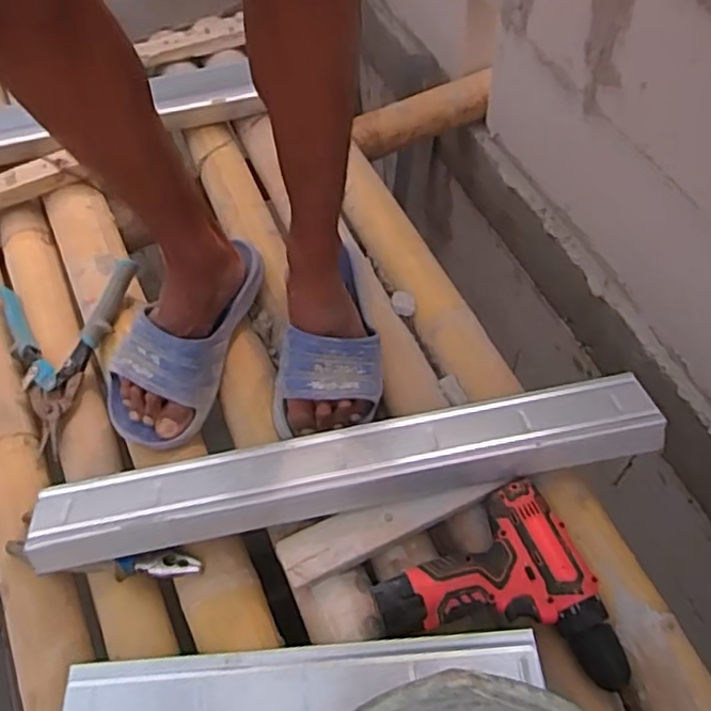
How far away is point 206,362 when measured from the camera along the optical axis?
720mm

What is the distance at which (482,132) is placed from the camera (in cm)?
107.9

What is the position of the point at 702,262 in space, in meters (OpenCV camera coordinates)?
(0.381, -0.102, 0.758)

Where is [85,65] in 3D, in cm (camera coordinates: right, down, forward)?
(-19.4, -20.9, 49.7)

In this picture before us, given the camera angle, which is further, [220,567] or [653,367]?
[653,367]

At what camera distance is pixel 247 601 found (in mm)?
643

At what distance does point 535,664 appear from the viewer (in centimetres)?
56.6

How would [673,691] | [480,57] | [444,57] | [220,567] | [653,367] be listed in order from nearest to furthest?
[673,691], [220,567], [653,367], [480,57], [444,57]

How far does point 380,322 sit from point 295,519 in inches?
10.10

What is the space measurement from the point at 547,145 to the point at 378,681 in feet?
2.371

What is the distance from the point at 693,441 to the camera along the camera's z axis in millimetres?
858

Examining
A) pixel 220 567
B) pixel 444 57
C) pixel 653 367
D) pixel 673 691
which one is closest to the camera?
pixel 673 691

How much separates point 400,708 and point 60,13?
513mm

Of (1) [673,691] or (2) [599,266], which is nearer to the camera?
(1) [673,691]

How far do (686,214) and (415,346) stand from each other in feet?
1.083

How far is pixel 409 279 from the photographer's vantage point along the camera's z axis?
81.0 centimetres

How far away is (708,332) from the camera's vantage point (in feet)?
2.578

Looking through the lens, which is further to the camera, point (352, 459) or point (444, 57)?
point (444, 57)

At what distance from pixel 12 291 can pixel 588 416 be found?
0.680 m

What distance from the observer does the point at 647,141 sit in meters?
0.744

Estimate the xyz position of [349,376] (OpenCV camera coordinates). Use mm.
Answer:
(-6, 22, 711)

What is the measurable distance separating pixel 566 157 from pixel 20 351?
2.391 feet

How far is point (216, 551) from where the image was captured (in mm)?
660
